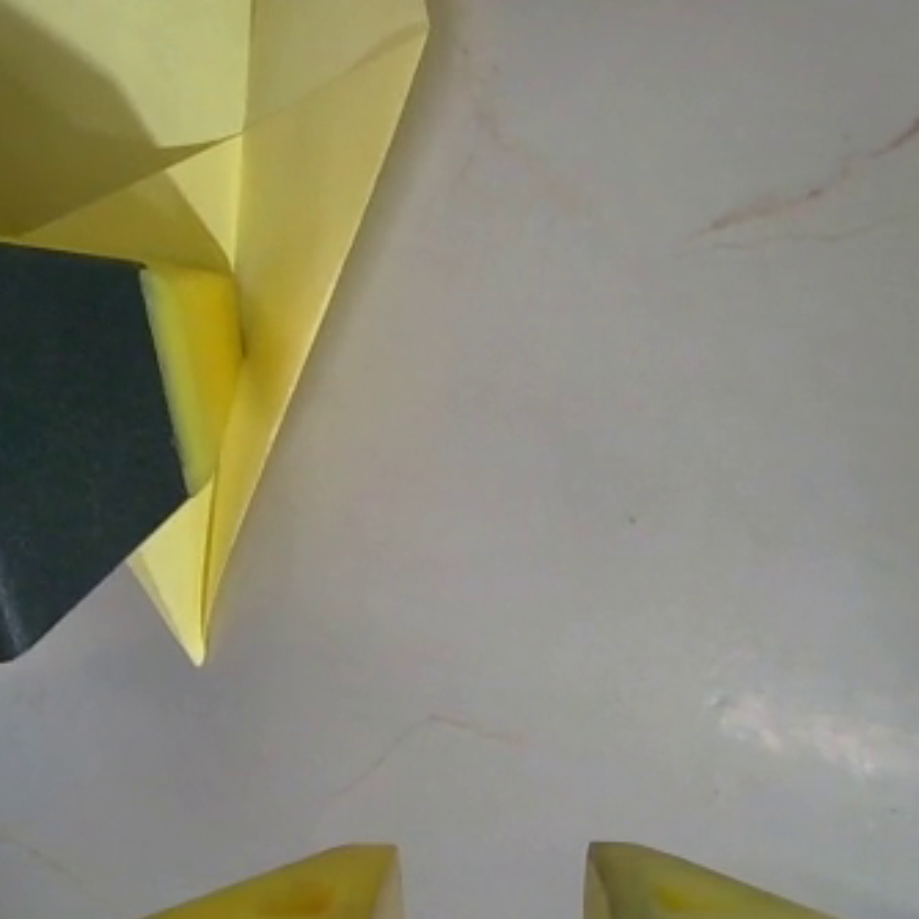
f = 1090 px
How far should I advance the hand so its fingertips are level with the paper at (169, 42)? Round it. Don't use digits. twelve centimetres
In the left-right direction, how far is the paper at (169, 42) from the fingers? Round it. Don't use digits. left five centimetres
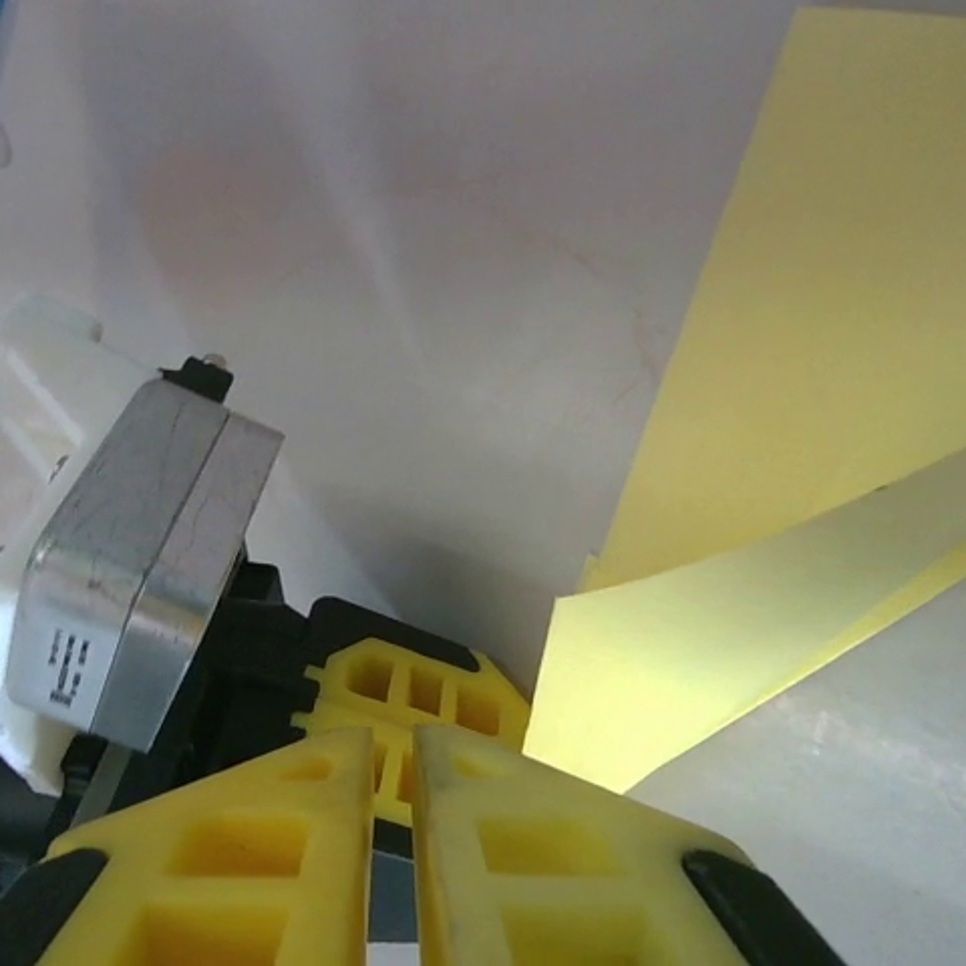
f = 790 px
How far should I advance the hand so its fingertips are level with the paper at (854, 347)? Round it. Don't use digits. five centimetres
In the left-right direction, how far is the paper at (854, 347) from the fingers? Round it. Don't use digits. right seven centimetres
